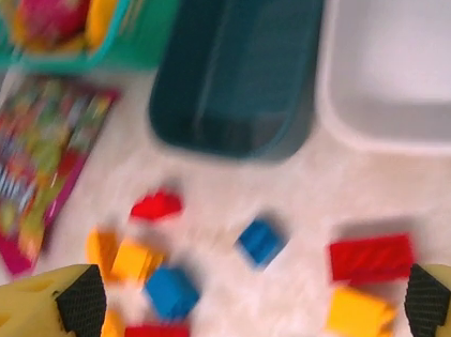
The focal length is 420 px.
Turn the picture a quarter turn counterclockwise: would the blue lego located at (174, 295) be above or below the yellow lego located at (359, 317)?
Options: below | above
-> below
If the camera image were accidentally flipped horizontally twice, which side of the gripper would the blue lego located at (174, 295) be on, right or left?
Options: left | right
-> left
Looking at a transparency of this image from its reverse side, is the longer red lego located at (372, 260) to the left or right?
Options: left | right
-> left
